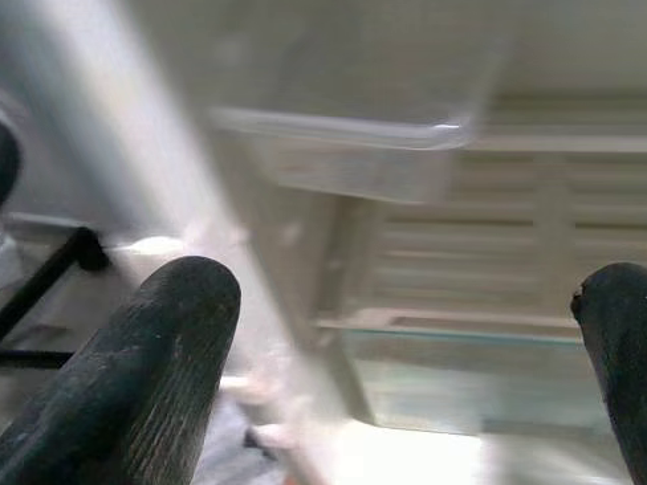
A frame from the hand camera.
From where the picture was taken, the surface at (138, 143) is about 186 millimetres away.
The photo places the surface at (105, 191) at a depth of 189 millimetres.
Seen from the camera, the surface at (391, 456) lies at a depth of 549 millimetres.
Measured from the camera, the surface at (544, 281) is 389 millimetres away.
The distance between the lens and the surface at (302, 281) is 369 millimetres.
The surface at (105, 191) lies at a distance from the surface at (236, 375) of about 144 millimetres.
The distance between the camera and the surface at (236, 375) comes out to 298 millimetres.
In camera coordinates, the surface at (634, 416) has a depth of 76 millimetres.
